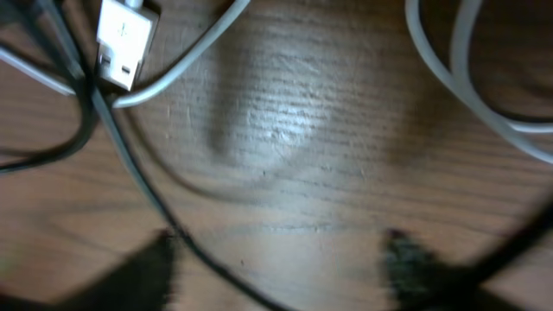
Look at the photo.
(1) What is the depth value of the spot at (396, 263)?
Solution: Roughly 8.2cm.
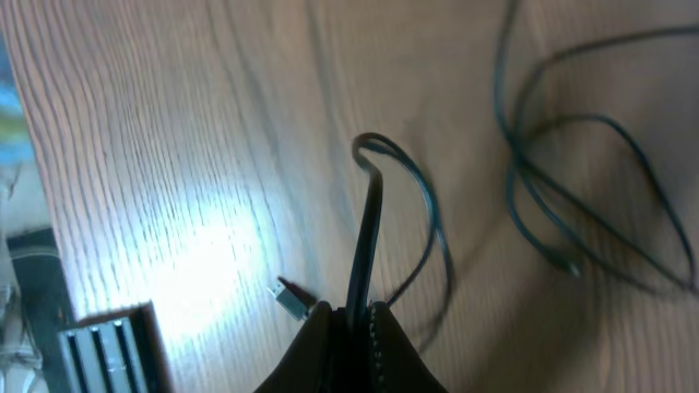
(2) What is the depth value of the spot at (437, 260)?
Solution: Roughly 31.3cm.
